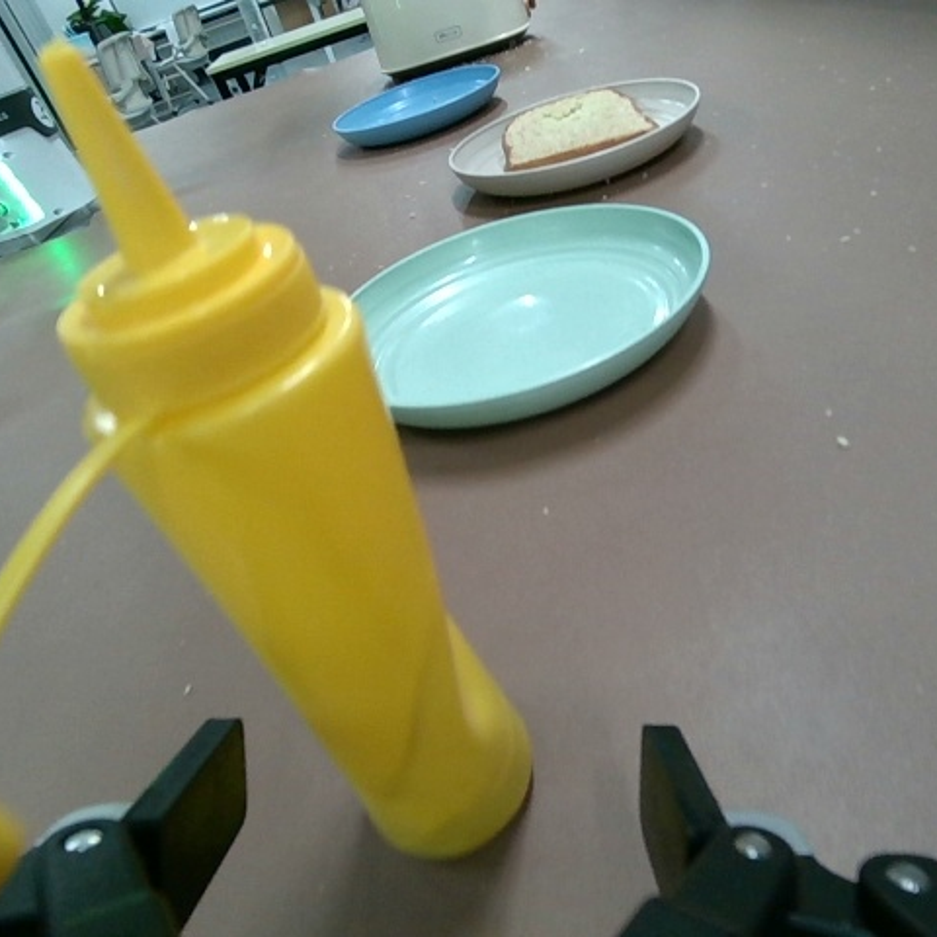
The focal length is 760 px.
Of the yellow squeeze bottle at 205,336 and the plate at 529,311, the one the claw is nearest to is the yellow squeeze bottle.
